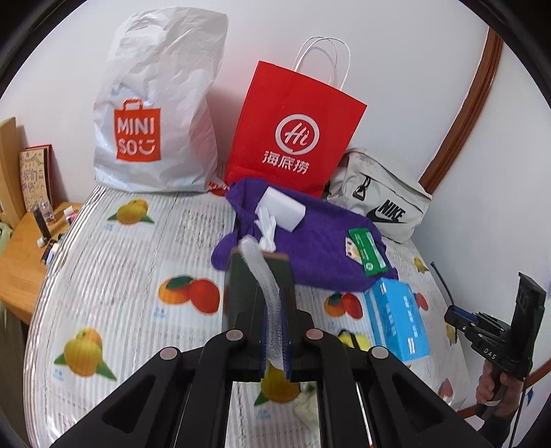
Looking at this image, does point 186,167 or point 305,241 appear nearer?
point 186,167

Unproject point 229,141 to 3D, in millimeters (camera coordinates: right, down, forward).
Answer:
(-104, -240, 470)

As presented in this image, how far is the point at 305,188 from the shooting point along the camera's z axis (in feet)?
1.51

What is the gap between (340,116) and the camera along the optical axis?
1.130 ft

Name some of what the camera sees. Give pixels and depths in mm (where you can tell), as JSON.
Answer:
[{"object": "crumpled white tissue", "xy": [267, 224], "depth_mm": 356}, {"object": "purple cloth", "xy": [320, 241], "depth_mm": 419}, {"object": "white sponge block", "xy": [284, 207], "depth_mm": 371}, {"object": "fruit-print table cover", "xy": [114, 276], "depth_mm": 225}, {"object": "translucent white mesh pouch", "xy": [263, 272]}, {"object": "red paper bag", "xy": [293, 128], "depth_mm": 358}]

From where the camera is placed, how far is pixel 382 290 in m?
0.32

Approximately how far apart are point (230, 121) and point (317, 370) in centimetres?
50.5

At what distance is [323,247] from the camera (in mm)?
409

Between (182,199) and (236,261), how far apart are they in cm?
20.5

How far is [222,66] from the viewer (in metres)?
0.33

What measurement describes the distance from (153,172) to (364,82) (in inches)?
20.91

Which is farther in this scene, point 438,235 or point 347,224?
point 438,235

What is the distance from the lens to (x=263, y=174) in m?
0.43

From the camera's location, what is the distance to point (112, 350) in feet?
0.54

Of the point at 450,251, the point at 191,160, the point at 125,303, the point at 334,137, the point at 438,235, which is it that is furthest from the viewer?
the point at 438,235

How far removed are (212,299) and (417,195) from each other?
1.963 ft

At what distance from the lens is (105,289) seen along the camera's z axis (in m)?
0.21

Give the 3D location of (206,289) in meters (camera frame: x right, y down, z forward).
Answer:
(-0.088, 0.068, 0.271)
